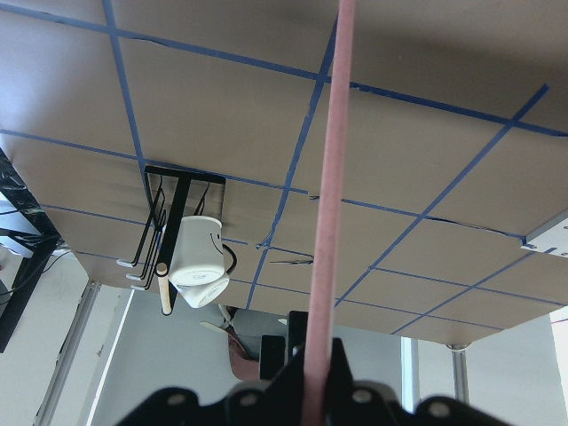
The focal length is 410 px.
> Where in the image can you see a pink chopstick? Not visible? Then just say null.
(329, 222)
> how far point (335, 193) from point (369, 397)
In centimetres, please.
6.7cm
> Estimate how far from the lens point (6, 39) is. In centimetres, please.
47.2cm
